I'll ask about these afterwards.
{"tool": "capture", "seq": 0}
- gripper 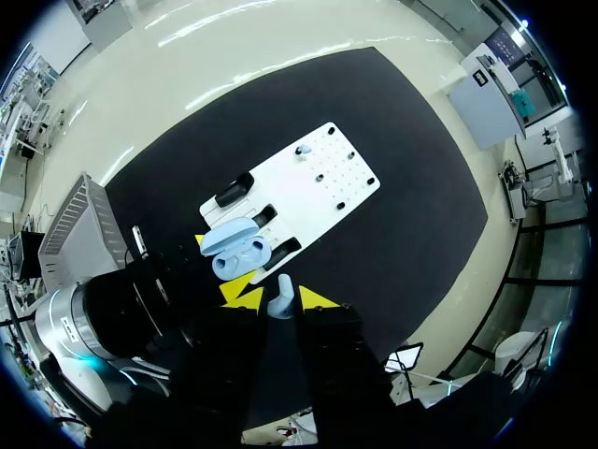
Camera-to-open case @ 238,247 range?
149 mm

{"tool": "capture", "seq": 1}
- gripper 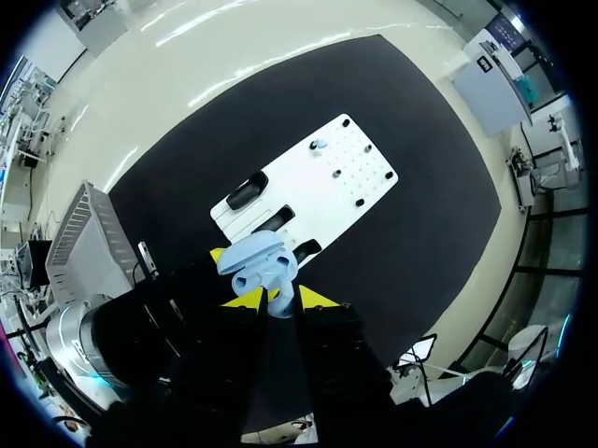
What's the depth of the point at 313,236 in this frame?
302 mm

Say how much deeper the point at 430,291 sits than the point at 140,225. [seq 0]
47 mm

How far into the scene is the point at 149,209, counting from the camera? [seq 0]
304 mm

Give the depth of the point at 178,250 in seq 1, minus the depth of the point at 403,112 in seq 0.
-94 mm

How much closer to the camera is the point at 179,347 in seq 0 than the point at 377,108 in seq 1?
55 mm

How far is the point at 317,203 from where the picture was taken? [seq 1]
305 mm

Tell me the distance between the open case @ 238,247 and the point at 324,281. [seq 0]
218 mm

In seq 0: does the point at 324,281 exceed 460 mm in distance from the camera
no

